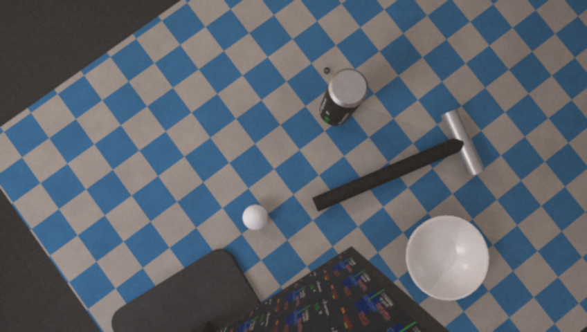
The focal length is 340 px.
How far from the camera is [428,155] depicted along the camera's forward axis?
54.3 cm

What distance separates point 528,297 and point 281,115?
0.510 meters

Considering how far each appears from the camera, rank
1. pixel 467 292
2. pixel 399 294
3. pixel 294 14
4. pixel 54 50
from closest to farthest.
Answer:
pixel 399 294
pixel 467 292
pixel 294 14
pixel 54 50

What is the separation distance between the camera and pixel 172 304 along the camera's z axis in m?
0.534

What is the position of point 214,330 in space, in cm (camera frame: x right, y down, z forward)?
(-12.4, 26.1, 53.1)

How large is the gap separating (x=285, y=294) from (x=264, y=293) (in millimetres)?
180

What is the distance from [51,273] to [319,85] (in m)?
1.335

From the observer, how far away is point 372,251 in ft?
1.821

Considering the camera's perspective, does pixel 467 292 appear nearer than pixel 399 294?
No

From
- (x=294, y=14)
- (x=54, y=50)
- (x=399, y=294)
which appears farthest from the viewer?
(x=54, y=50)

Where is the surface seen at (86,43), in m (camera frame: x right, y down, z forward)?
(-0.840, -0.497, 1.362)

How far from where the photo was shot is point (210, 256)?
1.772ft

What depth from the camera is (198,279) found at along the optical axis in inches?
21.15

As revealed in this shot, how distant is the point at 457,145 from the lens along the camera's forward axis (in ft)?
1.787

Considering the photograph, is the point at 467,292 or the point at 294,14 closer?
the point at 467,292

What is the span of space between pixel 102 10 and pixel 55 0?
0.654 feet

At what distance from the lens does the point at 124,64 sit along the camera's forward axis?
571 mm

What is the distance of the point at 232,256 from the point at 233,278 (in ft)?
0.114

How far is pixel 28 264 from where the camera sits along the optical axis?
1295 millimetres

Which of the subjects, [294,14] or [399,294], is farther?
[294,14]

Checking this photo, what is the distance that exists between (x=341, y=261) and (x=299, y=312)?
0.093m

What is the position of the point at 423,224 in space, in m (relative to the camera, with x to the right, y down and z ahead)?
(0.200, 0.090, 0.516)

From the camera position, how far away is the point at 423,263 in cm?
55.1
